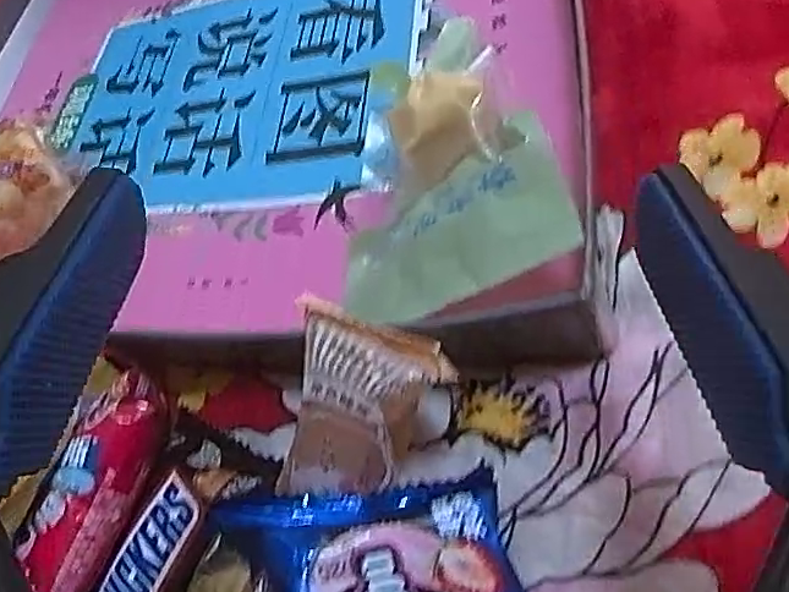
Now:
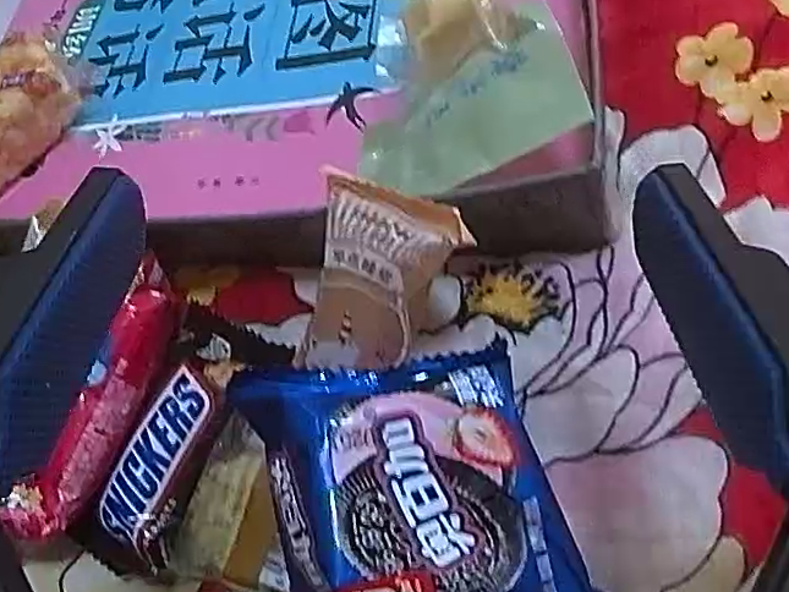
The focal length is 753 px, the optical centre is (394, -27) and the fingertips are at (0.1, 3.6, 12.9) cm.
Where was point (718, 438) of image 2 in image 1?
[709, 563]
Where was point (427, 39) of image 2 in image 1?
[412, 148]
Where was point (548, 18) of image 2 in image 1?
[536, 128]
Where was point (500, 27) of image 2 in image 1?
[490, 133]
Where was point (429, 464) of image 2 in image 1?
out of view
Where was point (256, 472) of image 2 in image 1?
[241, 589]
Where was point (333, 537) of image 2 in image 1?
out of view
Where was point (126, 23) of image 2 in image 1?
[118, 107]
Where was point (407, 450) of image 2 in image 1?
[387, 581]
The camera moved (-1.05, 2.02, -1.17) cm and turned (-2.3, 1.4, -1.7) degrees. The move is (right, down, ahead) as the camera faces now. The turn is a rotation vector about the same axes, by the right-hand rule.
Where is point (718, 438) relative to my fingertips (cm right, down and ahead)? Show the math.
Same point in image 1: (709, 563)
Lens distortion: too large to triangulate
Estimated depth ≈ 12.9 cm
Right of the camera ≈ 7.0 cm
Down from the camera ≈ 10.1 cm
Offset = (right, down, depth) - fingertips = (7.0, 10.1, 12.9) - (0.1, 3.6, 12.9) = (6.9, 6.5, 0.0) cm
Would closing now pinch that exact spot? no
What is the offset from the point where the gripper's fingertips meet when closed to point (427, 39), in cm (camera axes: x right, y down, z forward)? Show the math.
Same point in image 1: (412, 148)
Lens distortion: small
Corrected for the turn = (412, 148) rotated by (2.3, -1.4, 1.7) degrees = (389, 117)
Shift in y = 117 - 39 = 78 px
Pixels from centre = 117 - (-27) = 144 px
Depth = (focal length · move down - pixels from centre · move ahead) / shift = (753 · 2.02 - 144 · (-1.17)) / 78 = (1521.06 - (-168.48)) / 78 = 1689.54 / 78 = 21.7 cm
Right of the camera = (x - centre x) · depth / focal length = (427 - 394) · 21.7 / 753 = 1.0 cm
Down from the camera = (y - centre y) · depth / focal length = (39 - (-27)) · 21.7 / 753 = 1.9 cm
Offset = (right, down, depth) - fingertips = (1.0, 1.9, 21.7) - (0.1, 3.6, 12.9) = (0.9, -1.7, 8.8) cm
Would closing now pinch that exact spot? no
